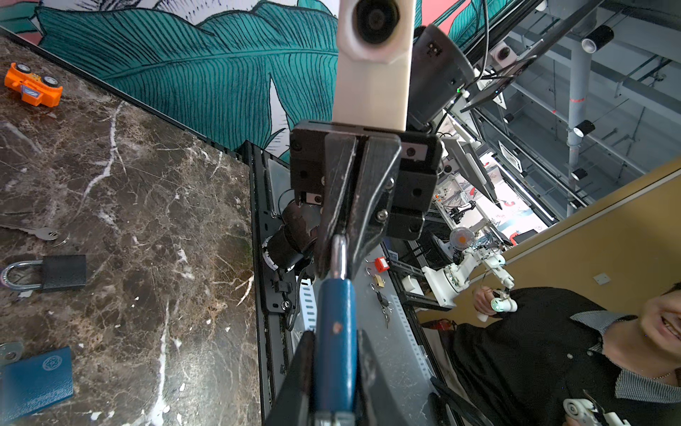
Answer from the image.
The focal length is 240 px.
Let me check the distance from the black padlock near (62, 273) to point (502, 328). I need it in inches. About 43.4 inches
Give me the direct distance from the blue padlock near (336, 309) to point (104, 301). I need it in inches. About 11.5 inches
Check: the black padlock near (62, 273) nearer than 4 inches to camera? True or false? False
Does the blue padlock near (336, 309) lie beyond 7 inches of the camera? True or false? False
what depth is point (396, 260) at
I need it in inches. About 33.2 inches
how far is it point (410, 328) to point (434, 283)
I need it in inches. About 13.0 inches
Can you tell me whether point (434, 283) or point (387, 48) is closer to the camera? Point (387, 48)
